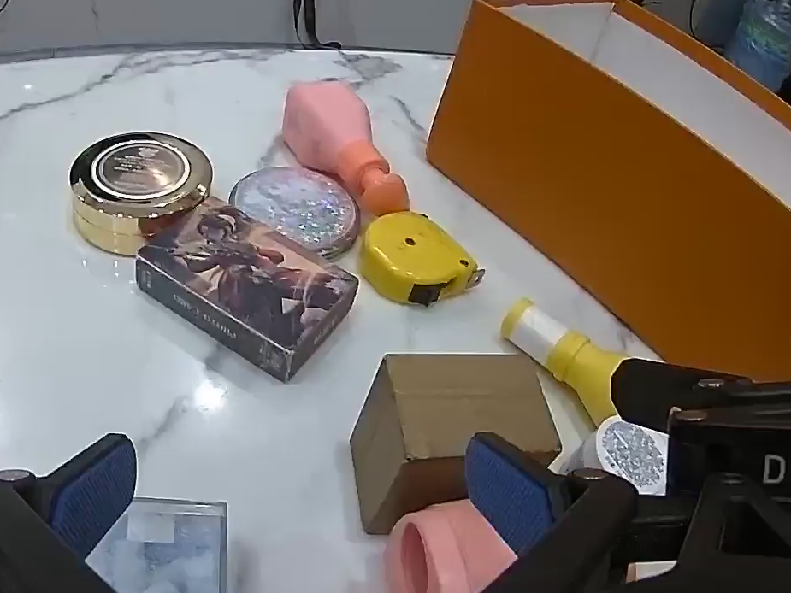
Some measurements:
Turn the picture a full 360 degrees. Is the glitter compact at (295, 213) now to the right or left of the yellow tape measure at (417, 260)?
left
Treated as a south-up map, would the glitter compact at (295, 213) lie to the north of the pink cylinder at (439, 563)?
no
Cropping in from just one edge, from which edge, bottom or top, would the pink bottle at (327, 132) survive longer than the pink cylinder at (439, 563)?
bottom
